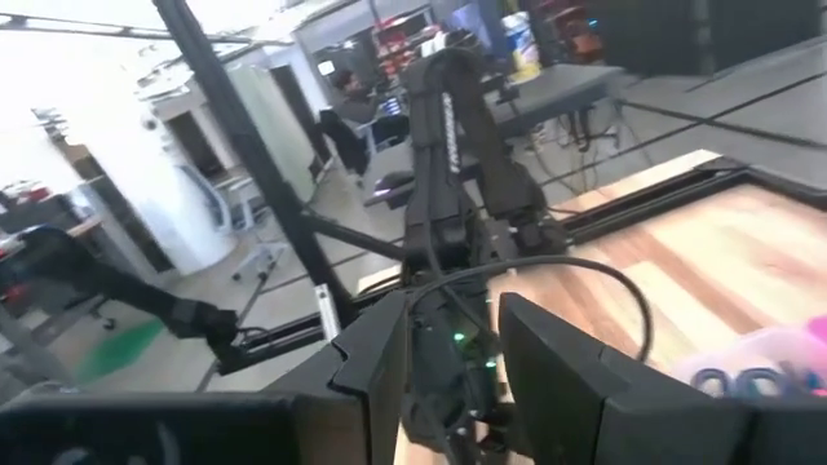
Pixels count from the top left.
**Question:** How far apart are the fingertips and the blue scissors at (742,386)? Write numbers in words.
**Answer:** four hundred twenty-five millimetres

